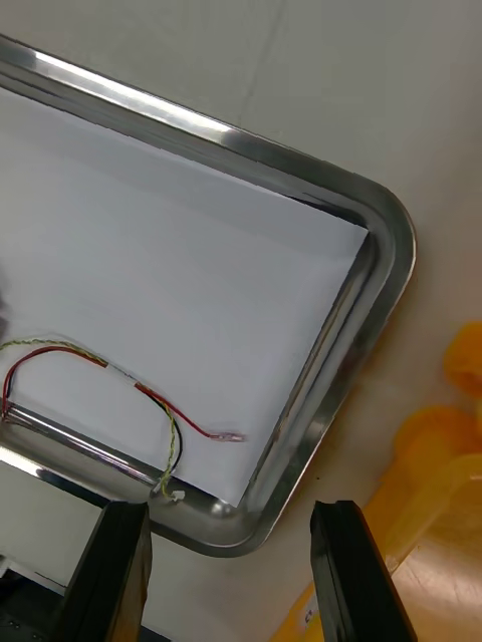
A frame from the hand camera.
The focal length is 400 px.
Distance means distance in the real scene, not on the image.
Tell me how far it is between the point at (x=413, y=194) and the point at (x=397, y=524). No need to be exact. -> The point at (x=413, y=194) and the point at (x=397, y=524) sit about 7 inches from each other.
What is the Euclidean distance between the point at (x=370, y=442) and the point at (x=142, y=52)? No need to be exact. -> The vector from the point at (x=370, y=442) to the point at (x=142, y=52) has a length of 11 inches.
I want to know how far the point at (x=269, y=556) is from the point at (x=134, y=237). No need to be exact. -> The distance separating the point at (x=269, y=556) and the point at (x=134, y=237) is roughly 10 inches.
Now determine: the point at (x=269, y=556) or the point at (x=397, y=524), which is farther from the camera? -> Of the two, the point at (x=269, y=556) and the point at (x=397, y=524), the farther is the point at (x=269, y=556).
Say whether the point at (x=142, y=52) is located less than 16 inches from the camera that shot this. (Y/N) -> Y
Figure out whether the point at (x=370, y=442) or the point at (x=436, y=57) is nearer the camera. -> Weighing the point at (x=436, y=57) against the point at (x=370, y=442) for camera distance, the nearer is the point at (x=436, y=57).
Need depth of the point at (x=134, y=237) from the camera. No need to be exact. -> Relative to the camera, the point at (x=134, y=237) sits at a depth of 10 inches.
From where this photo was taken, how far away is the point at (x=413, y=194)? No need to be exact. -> The camera sees the point at (x=413, y=194) at a depth of 9 inches.
